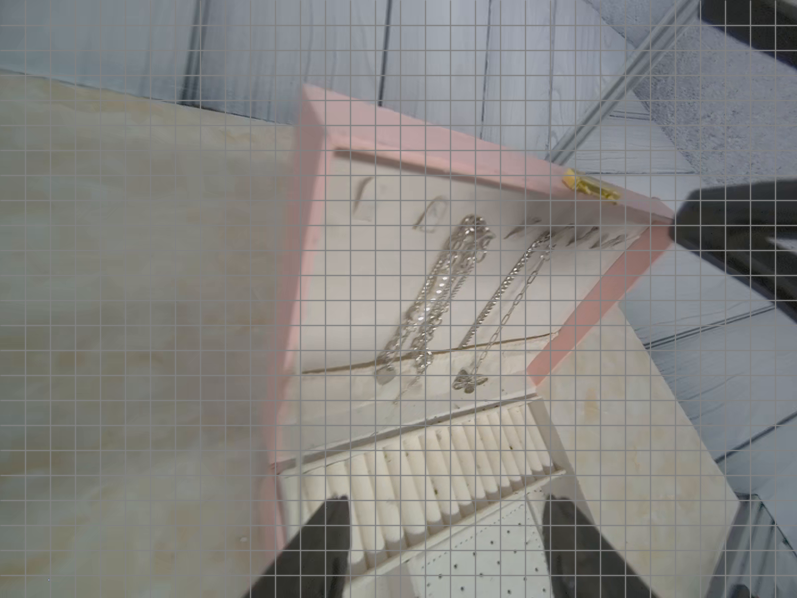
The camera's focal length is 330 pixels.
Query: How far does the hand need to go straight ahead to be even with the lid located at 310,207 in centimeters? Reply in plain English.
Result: 2.7 cm or so.
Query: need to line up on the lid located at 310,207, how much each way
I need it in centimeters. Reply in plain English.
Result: Needs 3.2 cm to the left and 7.2 cm up to point at the lid located at 310,207.
